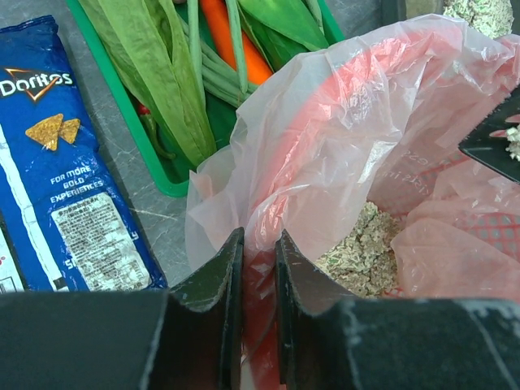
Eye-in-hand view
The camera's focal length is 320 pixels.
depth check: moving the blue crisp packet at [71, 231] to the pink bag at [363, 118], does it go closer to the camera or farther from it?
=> Closer
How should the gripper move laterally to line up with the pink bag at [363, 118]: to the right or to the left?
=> Right
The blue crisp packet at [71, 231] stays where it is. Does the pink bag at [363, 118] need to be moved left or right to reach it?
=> Left
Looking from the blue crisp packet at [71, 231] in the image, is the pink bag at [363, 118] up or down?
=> Up
